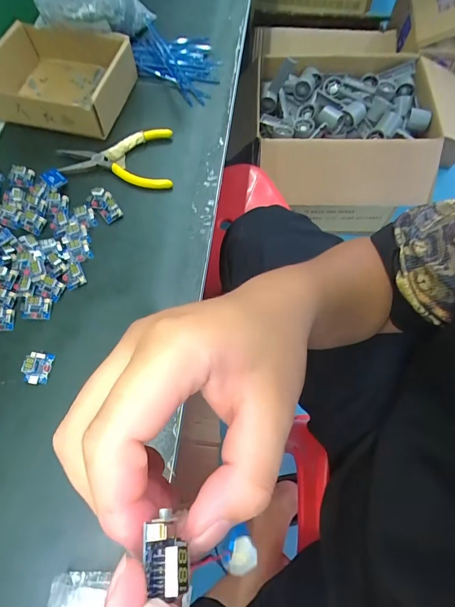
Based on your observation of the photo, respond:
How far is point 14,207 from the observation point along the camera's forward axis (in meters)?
0.42

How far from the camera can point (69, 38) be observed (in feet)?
1.63

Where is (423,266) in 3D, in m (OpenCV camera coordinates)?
(0.170, -0.032, 0.307)

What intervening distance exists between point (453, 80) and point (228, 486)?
1443mm

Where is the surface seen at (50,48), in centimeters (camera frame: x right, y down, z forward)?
(-26.1, -37.6, 52.1)

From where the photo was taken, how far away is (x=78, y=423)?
0.433 ft

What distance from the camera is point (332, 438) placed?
1.637 feet

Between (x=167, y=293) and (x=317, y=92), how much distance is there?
3.253ft

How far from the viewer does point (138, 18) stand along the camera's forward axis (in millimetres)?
553

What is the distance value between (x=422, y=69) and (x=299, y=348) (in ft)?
4.24

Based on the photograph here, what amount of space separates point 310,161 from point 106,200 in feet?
2.34

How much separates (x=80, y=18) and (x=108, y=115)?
11.2 centimetres

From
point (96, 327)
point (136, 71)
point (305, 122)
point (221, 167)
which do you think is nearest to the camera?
point (96, 327)

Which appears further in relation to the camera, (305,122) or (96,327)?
(305,122)

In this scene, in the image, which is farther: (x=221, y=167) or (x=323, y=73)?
(x=323, y=73)

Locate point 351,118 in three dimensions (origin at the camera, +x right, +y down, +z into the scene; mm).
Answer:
(347, -518, 989)

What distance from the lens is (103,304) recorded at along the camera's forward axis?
1.246ft

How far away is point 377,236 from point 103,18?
45.1cm

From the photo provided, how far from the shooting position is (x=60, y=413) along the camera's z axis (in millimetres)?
338

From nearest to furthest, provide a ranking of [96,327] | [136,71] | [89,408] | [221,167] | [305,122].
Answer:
[89,408], [96,327], [221,167], [136,71], [305,122]

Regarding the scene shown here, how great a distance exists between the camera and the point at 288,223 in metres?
0.49

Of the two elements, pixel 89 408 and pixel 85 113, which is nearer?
pixel 89 408

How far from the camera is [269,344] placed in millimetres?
156
